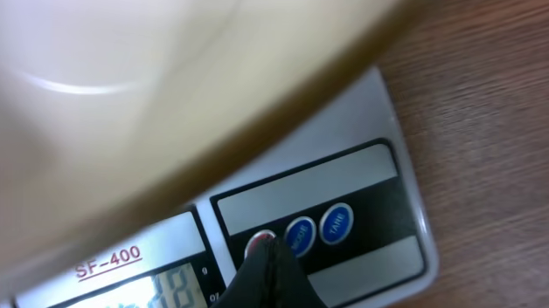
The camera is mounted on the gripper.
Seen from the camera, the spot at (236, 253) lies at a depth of 99 mm.
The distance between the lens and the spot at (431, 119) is 126 mm.
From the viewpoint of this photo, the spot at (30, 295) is 94 mm away.
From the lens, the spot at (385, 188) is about 102 mm away.
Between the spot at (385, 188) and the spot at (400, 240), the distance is 20 mm.
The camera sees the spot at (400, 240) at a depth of 104 mm.
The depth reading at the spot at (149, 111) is 109 mm.
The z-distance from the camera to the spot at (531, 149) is 128 mm.
